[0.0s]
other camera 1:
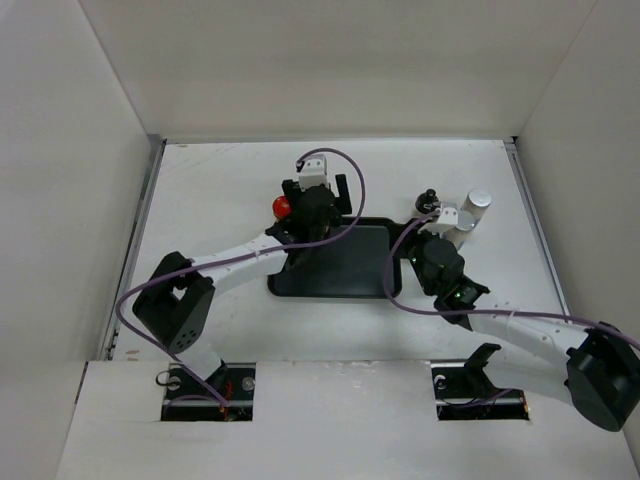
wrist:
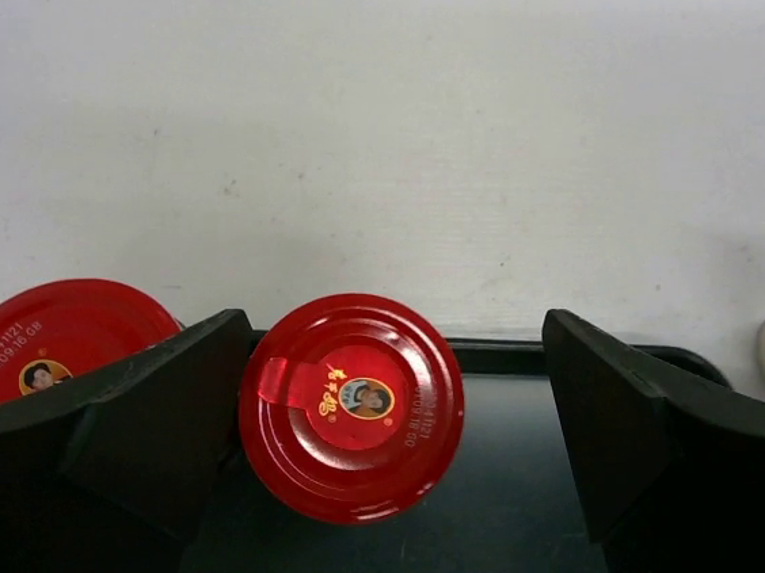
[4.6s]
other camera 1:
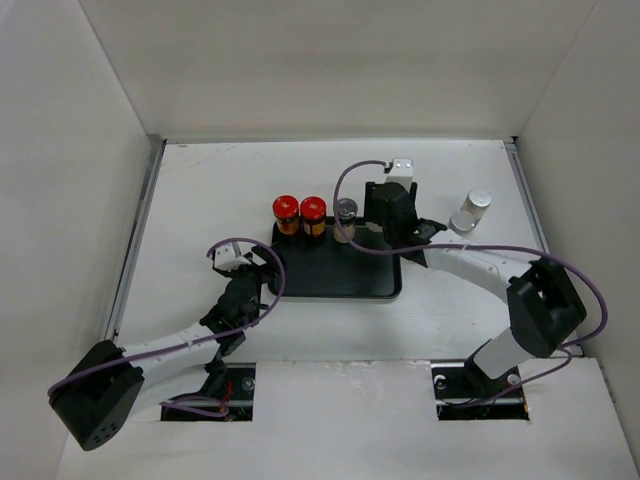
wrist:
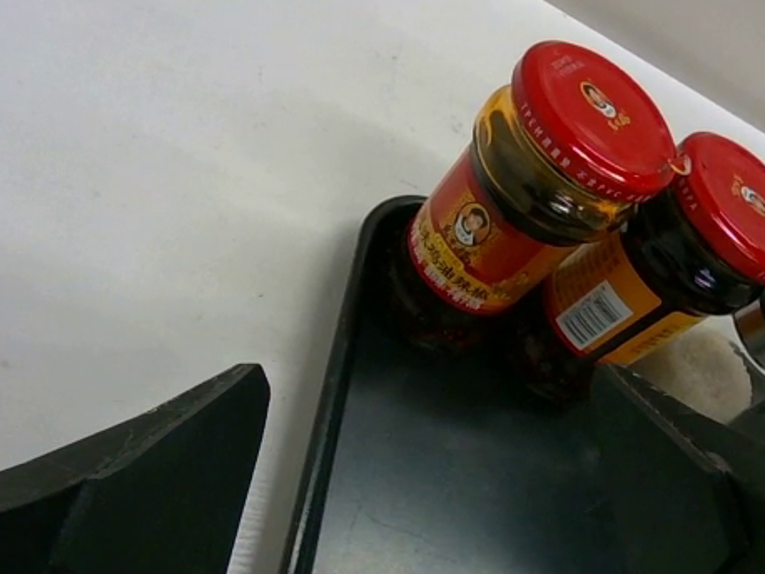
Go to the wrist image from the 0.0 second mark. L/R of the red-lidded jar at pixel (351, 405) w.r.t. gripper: Left
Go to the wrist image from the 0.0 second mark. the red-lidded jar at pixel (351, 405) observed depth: 153 millimetres
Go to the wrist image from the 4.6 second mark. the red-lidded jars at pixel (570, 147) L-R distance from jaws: 43 millimetres right
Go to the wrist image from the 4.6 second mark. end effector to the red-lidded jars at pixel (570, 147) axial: 83 millimetres
